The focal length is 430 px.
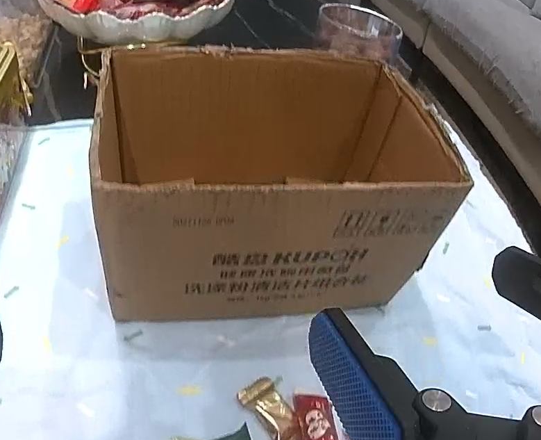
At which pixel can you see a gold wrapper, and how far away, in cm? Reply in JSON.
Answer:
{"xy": [273, 408], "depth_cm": 28.4}

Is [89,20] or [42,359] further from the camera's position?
[89,20]

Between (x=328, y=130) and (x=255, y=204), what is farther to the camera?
(x=328, y=130)

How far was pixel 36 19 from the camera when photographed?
1.827 ft

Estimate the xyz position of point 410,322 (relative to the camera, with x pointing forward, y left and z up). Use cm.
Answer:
(36.0, -12.7, -8.9)

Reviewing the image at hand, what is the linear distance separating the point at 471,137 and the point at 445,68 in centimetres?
24.3

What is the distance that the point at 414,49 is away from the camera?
145.9 centimetres

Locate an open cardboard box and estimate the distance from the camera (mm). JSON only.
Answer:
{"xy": [271, 239], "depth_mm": 250}

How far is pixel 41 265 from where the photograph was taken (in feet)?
1.057

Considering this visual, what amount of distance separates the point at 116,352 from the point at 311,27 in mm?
650

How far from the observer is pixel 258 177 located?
414 mm

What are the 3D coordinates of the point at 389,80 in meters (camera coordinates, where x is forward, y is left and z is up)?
(0.337, -0.105, 0.112)

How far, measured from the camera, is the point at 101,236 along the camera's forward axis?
0.734 feet

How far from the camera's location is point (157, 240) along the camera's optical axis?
231 millimetres

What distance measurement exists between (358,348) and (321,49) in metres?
0.413

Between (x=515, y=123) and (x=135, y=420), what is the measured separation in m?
1.125

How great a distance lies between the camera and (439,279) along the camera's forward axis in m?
0.396

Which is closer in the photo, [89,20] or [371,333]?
[371,333]

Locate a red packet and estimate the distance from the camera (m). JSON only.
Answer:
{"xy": [317, 426], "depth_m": 0.267}

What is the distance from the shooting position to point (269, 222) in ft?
0.776
